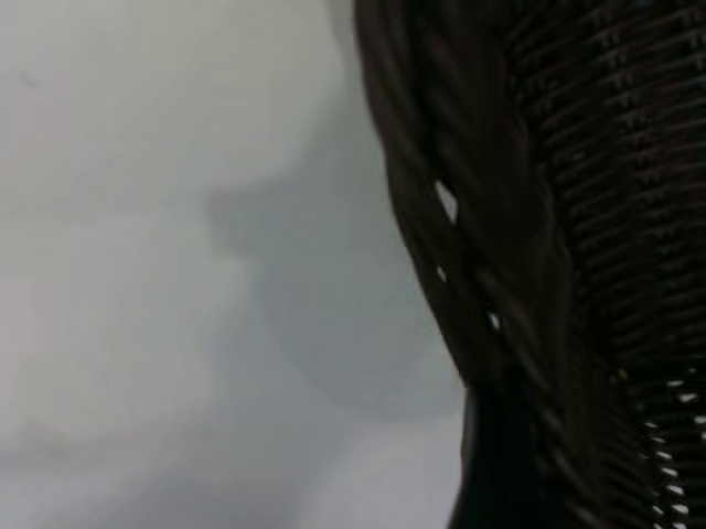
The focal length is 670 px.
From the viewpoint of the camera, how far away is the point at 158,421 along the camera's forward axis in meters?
0.251

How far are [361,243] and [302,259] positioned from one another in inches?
0.82

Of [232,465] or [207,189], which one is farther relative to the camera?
[232,465]

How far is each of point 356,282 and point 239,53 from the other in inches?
3.27

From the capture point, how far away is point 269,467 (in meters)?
0.258

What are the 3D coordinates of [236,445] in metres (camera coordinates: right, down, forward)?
(-0.046, 0.065, 0.255)

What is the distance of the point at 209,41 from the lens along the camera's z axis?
20.7 cm

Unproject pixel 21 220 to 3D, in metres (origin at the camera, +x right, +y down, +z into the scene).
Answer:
(-0.112, -0.017, 0.226)

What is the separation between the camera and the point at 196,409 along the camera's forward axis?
249 mm

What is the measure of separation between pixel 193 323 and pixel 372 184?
0.080m

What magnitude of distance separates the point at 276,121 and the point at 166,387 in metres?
0.105

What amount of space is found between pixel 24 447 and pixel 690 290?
24.5 centimetres

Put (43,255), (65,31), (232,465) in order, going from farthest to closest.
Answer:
1. (232,465)
2. (43,255)
3. (65,31)

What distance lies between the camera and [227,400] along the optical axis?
248 mm

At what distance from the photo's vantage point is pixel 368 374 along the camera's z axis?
0.802 feet

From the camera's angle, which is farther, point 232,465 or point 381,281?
point 232,465

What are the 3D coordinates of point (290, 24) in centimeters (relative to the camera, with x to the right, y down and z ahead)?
(-2.1, -7.5, 20.5)

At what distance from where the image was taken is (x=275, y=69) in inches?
8.25

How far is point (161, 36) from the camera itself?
20.7cm

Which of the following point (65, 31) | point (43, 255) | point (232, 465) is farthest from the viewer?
point (232, 465)

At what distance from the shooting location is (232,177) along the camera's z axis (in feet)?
0.724

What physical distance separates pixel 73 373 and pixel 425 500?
13.9 cm
